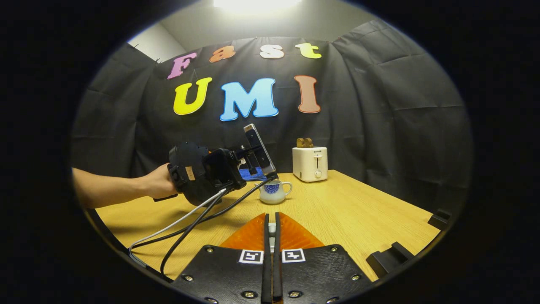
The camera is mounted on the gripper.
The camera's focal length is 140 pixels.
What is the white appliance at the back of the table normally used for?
toasting bread
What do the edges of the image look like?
The corners and edges are black, leaving a rounded fisheye view in the middle.
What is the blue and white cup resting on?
the wooden table
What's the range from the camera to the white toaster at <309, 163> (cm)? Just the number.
53.7
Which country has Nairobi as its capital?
Nairobi is the capital of Kenya.
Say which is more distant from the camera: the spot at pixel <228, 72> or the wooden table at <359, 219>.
spot at pixel <228, 72>
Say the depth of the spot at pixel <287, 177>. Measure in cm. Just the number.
67.2
